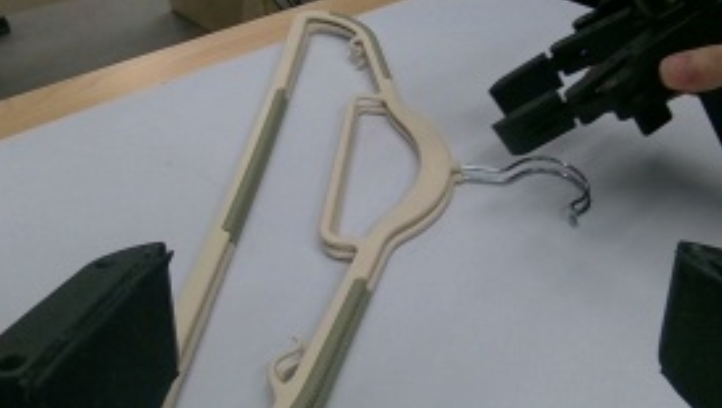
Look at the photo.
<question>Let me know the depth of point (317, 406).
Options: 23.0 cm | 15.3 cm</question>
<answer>23.0 cm</answer>
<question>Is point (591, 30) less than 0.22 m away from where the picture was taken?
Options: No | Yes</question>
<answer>No</answer>
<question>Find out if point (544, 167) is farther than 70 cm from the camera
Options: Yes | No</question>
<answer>No</answer>
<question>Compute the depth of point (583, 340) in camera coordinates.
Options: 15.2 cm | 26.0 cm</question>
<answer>26.0 cm</answer>
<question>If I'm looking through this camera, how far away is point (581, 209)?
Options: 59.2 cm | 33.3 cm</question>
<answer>33.3 cm</answer>
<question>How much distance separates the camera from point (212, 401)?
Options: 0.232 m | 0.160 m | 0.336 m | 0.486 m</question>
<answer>0.232 m</answer>
